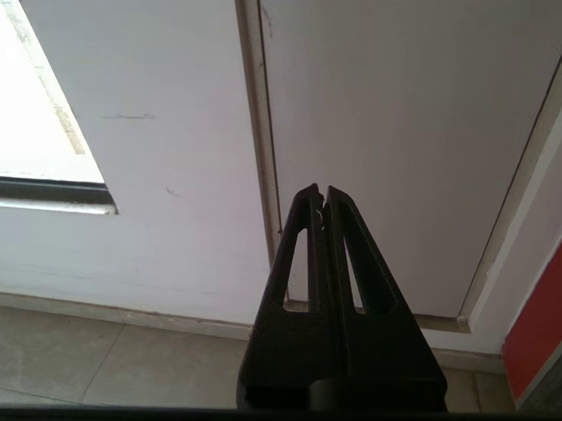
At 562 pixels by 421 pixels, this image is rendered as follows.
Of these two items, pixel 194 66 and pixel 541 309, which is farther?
pixel 541 309

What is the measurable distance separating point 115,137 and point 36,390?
0.917 metres

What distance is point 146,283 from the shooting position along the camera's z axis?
3.939 ft

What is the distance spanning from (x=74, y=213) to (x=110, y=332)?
1.702 ft

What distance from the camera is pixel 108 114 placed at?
2.655 feet

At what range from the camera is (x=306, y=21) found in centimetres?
64.1

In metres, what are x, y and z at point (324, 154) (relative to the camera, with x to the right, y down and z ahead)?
(0.090, -0.118, 0.801)

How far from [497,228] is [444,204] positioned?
0.136 meters

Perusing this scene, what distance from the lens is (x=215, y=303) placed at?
1.199m

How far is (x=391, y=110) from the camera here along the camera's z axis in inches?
28.01

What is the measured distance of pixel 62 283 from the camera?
51.32 inches

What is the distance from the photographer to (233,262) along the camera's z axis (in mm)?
1048

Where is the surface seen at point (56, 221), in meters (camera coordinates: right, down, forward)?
(-0.635, 0.032, 1.090)

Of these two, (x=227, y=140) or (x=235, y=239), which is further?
(x=235, y=239)

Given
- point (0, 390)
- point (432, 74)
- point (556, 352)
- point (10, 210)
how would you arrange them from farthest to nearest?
point (0, 390), point (10, 210), point (556, 352), point (432, 74)

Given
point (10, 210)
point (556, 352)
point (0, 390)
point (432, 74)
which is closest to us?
point (432, 74)

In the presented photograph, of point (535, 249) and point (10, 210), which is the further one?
point (10, 210)

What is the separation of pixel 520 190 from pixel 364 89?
0.385 metres

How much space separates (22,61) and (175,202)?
44.9cm

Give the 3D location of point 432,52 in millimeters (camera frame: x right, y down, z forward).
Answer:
(252, -263, 633)

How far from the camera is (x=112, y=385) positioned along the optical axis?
3.952 feet

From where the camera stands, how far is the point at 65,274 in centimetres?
126.4

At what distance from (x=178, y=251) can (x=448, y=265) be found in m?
0.712
